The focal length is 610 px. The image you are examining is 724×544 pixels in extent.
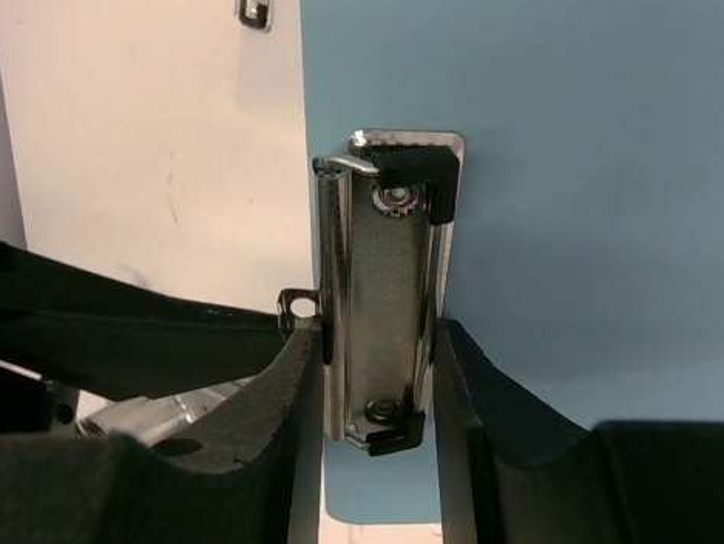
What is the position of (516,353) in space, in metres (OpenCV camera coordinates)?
(0.038, 0.020, 0.149)

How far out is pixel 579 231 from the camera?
0.130 metres

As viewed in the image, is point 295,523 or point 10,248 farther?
point 10,248

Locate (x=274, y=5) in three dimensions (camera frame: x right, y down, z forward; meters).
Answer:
(-0.059, -0.179, 0.403)

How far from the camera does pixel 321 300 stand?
14.0cm

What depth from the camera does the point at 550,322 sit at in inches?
5.69

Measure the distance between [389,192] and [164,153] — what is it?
0.437 metres

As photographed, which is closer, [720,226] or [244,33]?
[720,226]

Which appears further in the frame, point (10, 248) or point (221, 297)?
point (221, 297)

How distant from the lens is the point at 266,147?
0.444m

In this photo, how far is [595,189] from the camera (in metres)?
0.123

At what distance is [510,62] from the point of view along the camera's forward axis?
0.106 metres

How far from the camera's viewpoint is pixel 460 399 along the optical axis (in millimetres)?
95

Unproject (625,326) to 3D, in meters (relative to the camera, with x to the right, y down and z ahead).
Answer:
(0.065, 0.013, 0.147)

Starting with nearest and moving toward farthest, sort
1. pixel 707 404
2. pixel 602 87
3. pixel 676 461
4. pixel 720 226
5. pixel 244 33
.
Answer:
pixel 676 461 → pixel 602 87 → pixel 720 226 → pixel 707 404 → pixel 244 33

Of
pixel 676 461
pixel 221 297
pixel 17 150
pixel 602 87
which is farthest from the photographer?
pixel 17 150

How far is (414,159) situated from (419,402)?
0.231 feet

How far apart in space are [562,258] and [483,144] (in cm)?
3.6

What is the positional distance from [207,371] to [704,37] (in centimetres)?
14.1

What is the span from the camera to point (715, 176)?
0.401ft

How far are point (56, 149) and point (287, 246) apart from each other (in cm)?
30.3

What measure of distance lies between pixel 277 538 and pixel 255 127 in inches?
15.86

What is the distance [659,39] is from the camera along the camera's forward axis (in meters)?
0.104
